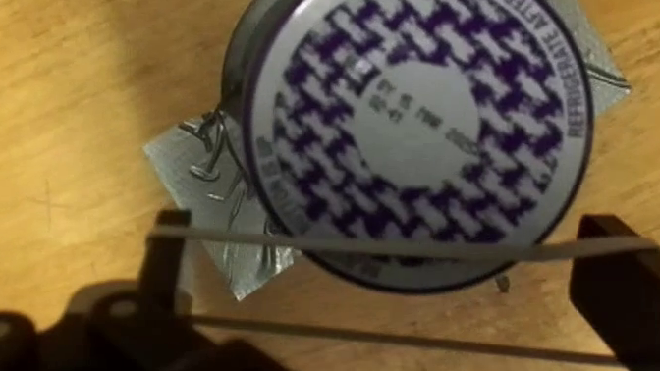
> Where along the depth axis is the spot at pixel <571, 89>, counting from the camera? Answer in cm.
The camera is 16.2 centimeters from the spot at pixel <571, 89>.
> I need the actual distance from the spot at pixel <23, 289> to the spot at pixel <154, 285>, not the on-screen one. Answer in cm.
approx 18.4 centimeters
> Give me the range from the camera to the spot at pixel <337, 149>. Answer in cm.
16.0 centimeters or so.
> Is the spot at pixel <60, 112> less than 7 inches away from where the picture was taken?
No
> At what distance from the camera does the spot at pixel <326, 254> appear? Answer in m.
Approximately 0.163 meters.
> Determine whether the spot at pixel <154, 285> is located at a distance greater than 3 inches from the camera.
Yes
